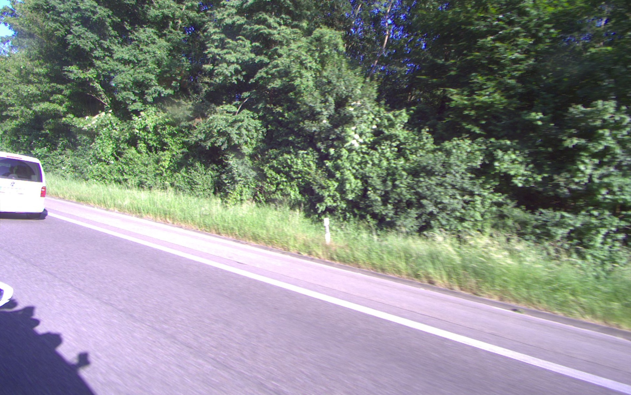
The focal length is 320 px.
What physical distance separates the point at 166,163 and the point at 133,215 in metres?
6.02

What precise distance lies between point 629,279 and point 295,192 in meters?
10.7

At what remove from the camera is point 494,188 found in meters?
10.7

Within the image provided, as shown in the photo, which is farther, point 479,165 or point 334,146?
point 334,146

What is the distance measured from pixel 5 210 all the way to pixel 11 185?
0.59 meters

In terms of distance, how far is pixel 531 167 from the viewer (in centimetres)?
968

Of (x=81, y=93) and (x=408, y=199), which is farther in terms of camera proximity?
(x=81, y=93)

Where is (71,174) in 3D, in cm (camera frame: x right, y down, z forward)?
(-1874, -234, 2479)

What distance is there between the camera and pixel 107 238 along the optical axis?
8229 mm

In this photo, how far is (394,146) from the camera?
1218 centimetres

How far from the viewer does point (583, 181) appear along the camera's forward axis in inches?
352

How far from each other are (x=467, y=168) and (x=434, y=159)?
1078 mm

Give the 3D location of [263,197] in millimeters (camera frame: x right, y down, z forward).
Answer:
(-2523, -420, 15399)

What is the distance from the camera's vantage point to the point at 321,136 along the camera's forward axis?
13.5m

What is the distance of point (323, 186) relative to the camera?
43.3ft

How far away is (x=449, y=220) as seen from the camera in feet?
35.0

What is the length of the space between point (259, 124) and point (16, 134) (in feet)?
93.7

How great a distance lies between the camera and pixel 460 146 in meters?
10.9

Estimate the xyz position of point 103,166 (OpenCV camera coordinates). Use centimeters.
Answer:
(-1487, -266, 2263)

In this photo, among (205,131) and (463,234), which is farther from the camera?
(205,131)

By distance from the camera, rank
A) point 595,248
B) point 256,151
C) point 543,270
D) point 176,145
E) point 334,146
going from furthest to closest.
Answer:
point 176,145 → point 256,151 → point 334,146 → point 595,248 → point 543,270

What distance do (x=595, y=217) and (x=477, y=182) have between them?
3.17 metres

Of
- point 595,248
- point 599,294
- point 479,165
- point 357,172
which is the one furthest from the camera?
point 357,172
